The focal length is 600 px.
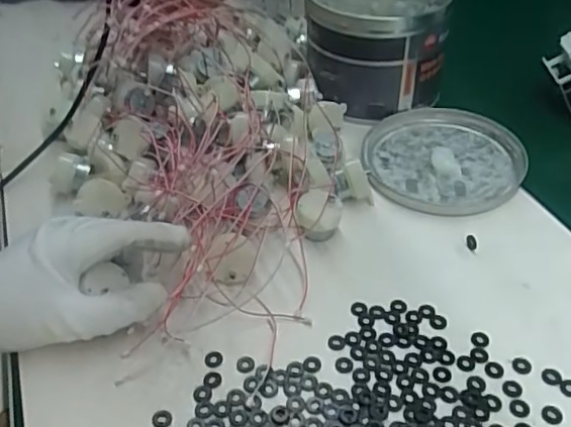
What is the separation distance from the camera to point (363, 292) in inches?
15.60

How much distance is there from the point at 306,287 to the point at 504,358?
130 millimetres

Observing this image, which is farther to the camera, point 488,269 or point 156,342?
point 488,269

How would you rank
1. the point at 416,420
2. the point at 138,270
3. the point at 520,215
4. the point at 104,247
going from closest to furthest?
1. the point at 416,420
2. the point at 104,247
3. the point at 138,270
4. the point at 520,215

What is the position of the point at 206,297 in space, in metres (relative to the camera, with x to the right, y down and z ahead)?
(-0.052, 0.055, 0.396)

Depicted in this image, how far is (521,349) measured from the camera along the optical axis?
1.190ft

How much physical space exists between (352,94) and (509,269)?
0.681 feet

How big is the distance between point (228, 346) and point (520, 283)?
0.650 feet

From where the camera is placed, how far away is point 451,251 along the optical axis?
1.382ft

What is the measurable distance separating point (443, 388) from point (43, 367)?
238 millimetres

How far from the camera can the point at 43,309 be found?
351 millimetres

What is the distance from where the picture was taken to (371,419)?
331 mm

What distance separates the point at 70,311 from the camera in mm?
352

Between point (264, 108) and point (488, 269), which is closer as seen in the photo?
point (488, 269)

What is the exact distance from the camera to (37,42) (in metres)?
0.704

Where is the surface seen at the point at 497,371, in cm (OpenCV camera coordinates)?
(12.4, 9.3, 35.2)

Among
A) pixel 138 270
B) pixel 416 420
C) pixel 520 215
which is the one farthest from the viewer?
pixel 520 215

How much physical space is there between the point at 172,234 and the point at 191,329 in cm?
6.1

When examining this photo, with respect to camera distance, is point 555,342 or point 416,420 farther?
point 555,342

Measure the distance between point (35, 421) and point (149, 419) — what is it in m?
0.066

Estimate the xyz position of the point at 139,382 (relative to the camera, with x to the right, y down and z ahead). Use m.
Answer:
(-0.085, 0.099, 0.352)

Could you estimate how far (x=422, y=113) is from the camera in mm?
536

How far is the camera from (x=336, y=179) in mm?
457
